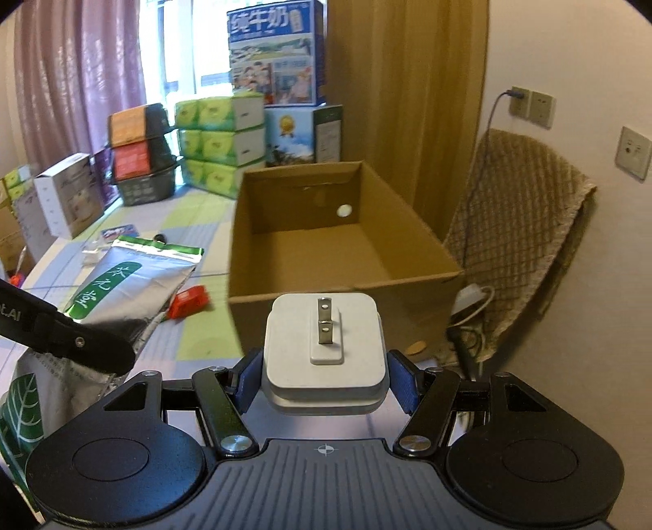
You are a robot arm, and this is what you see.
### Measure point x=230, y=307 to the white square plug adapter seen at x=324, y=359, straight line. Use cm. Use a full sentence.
distance from point x=230, y=307 to the white square plug adapter seen at x=324, y=359 is roughly 14.1 cm

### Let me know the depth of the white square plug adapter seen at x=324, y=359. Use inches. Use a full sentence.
The depth of the white square plug adapter seen at x=324, y=359 is 4.7 in.

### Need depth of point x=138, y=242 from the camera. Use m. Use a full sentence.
The estimated depth of point x=138, y=242 from the camera is 0.189 m.

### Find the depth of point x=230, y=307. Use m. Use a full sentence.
The z-distance from the camera to point x=230, y=307 is 0.237 m.

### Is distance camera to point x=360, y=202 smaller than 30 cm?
No.

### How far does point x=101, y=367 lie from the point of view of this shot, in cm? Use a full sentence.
The distance between the lens and point x=101, y=367 is 11.2 cm.

